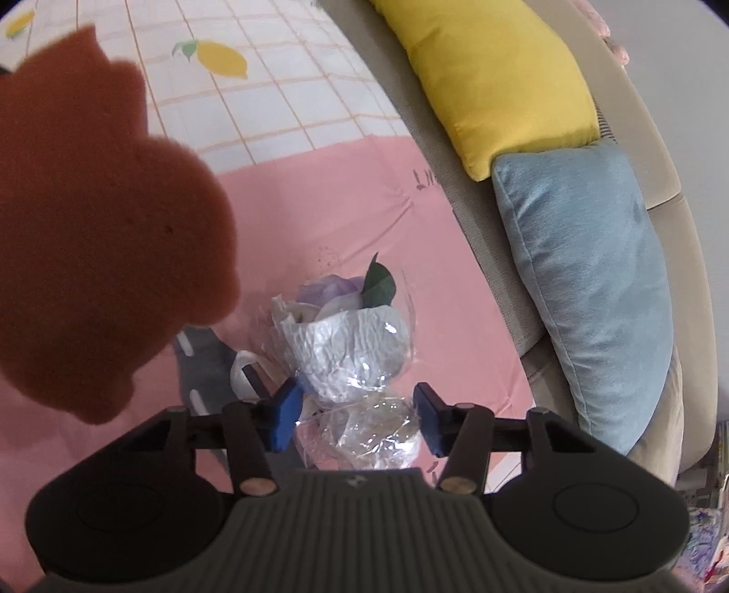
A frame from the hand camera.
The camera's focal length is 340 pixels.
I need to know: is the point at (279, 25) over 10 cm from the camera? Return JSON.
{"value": true}
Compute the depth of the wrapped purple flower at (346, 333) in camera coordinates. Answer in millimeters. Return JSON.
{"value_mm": 111}
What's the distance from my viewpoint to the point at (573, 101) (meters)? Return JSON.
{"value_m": 0.346}
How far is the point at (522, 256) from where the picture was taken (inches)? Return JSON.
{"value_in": 12.5}
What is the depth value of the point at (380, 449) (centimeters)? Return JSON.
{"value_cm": 12.3}
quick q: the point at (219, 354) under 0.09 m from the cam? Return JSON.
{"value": false}
